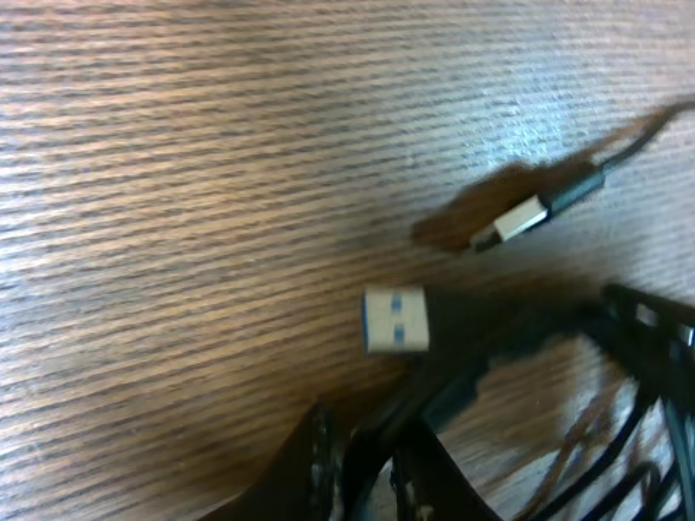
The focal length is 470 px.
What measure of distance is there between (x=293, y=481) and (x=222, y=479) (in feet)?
0.119

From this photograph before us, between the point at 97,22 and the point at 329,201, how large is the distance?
0.150 ft

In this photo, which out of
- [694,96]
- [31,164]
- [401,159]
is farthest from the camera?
[694,96]

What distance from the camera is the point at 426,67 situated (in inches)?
3.62

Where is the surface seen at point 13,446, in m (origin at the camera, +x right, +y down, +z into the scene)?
(-0.054, 0.030, 0.078)

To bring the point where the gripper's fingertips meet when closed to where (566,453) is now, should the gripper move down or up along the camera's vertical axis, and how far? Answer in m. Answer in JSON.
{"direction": "down", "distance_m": 0.021}

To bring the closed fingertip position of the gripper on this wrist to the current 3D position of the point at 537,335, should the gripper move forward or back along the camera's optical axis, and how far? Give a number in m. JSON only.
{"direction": "forward", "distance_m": 0.021}

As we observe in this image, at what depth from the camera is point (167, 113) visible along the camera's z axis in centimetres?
7.7

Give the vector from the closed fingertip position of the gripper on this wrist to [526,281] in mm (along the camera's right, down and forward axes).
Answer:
(40, -29, 17)

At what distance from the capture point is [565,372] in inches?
4.85

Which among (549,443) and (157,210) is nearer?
(157,210)

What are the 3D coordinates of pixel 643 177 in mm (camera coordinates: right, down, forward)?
(79, -22, 121)

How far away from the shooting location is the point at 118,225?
0.077 m

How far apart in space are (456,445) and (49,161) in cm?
10.2

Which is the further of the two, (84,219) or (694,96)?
(694,96)

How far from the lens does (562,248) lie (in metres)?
0.114

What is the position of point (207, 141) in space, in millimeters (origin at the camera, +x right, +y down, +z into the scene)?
(-23, -20, 80)

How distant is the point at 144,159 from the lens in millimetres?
77

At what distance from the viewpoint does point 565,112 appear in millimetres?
107

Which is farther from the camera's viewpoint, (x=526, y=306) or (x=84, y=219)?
(x=526, y=306)

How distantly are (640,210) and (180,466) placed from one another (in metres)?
0.127

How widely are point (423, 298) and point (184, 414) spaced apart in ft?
0.168

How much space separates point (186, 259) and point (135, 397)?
2.6 centimetres

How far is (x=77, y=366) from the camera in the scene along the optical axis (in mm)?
79

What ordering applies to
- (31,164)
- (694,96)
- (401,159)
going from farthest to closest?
1. (694,96)
2. (401,159)
3. (31,164)

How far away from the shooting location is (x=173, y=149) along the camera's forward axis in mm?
78

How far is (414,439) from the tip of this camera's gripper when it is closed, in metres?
0.021
